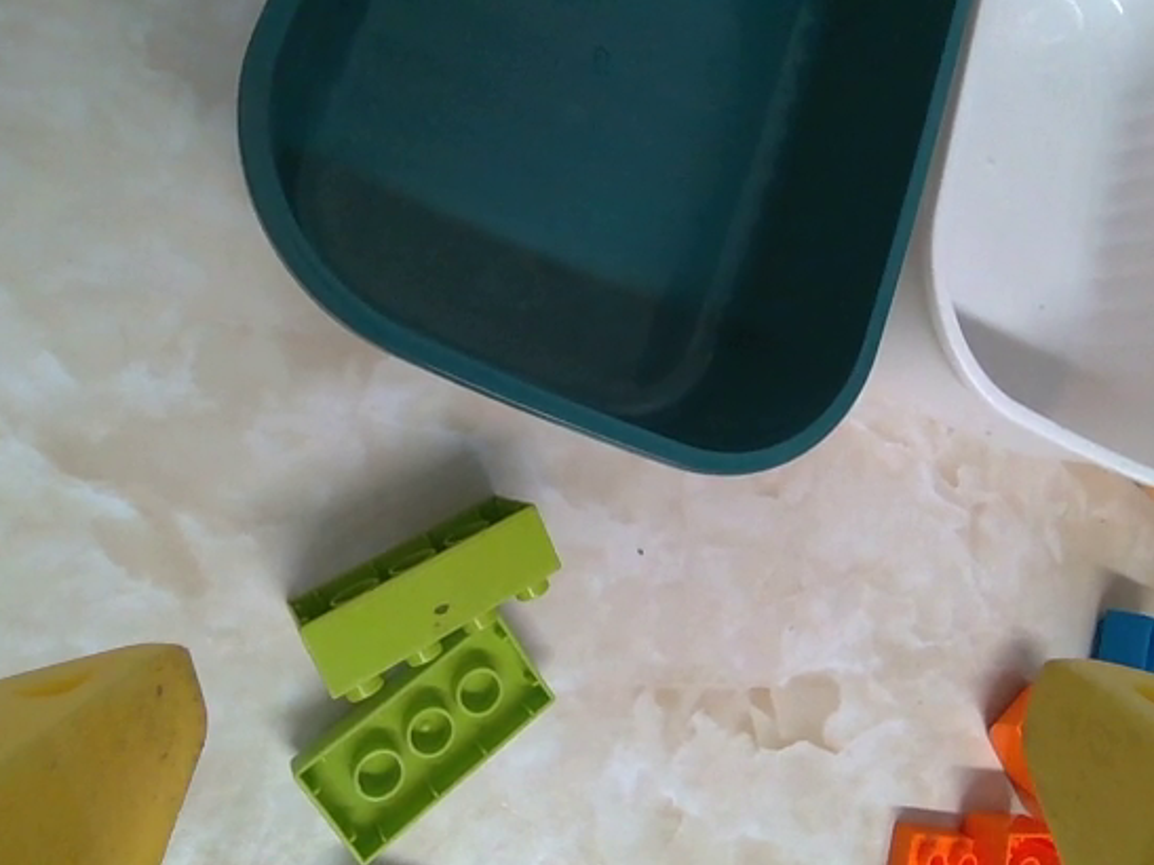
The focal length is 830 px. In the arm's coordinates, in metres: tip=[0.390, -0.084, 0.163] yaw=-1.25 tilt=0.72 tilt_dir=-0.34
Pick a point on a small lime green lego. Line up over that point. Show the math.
Small lime green lego: pixel (385, 614)
Where the gripper would land: (362, 564)
Gap right in the image ≈ 0.001 m
Gap up in the image ≈ -0.009 m
Image right, in the arm's axes = (cos(yaw), sin(yaw)) = (cos(-1.25), sin(-1.25)) = (0.315, -0.949)
Image up, in the arm's axes = (-sin(yaw), cos(yaw)) = (0.949, 0.315)
Move = gap right · image right + gap up · image up = 0.001 · (0.315, -0.949) + (-0.009) · (0.949, 0.315) = (-0.008, -0.004) m
Goal = tip + move = (0.390, -0.084) + (-0.008, -0.004) = (0.382, -0.088) m
Length of the move = √((-0.008)² + (-0.004)²) = 0.009 m
Already lined up (within 0.02 m)? 0.009 < 0.02, so yes
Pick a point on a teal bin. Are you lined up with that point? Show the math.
Teal bin: pixel (587, 136)
Where the gripper would land: (362, 564)
Gap right in the image ≈ 0.064 m
Gap up in the image ≈ 0.128 m
Image right, in the arm's axes = (cos(yaw), sin(yaw)) = (cos(-1.25), sin(-1.25)) = (0.315, -0.949)
Image up, in the arm's axes = (-sin(yaw), cos(yaw)) = (0.949, 0.315)
Move = gap right · image right + gap up · image up = 0.064 · (0.315, -0.949) + 0.128 · (0.949, 0.315) = (0.142, -0.020) m
Goal = tip + move = (0.390, -0.084) + (0.142, -0.020) = (0.532, -0.104) m
Length of the move = √(0.142² + (-0.020)²) = 0.143 m
Lined up (within 0.02 m)? 0.143 ≥ 0.02, so no
